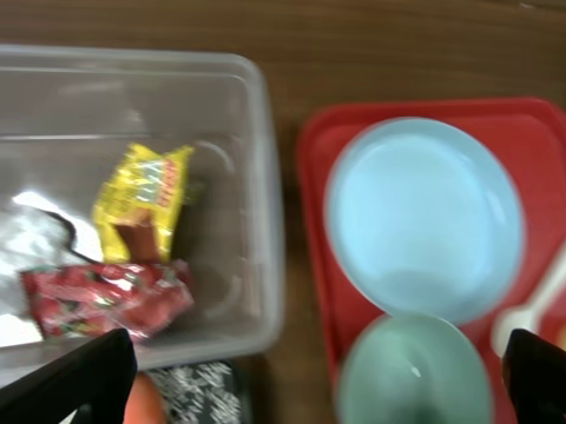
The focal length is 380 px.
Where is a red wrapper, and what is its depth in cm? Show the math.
Position in the image: (90, 299)
Opposite edges: (31, 305), (192, 300)
Span in pixels = sqrt((192 - 31)**2 + (305 - 300)**2) = 161 px
True span ~ 10.4 cm
Distance from the camera = focal length * true span / span in pixels = 380 * 10.4 / 161 = 24.5 cm
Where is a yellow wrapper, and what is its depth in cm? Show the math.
Position in the image: (145, 187)
Opposite edges: (99, 193), (178, 211)
Span in pixels = sqrt((178 - 99)**2 + (211 - 193)**2) = 81 px
True span ~ 5.8 cm
Distance from the camera = focal length * true span / span in pixels = 380 * 5.8 / 81 = 27.2 cm
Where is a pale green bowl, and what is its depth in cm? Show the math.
Position in the image: (412, 382)
Opposite edges: (343, 369), (484, 369)
Span in pixels = 484 - 343 = 141 px
True span ~ 10.9 cm
Distance from the camera = focal length * true span / span in pixels = 380 * 10.9 / 141 = 29.4 cm
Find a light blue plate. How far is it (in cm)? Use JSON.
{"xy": [425, 217], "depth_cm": 35.3}
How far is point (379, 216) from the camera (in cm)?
34.3
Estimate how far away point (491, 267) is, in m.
0.352
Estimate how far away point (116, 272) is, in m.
0.264
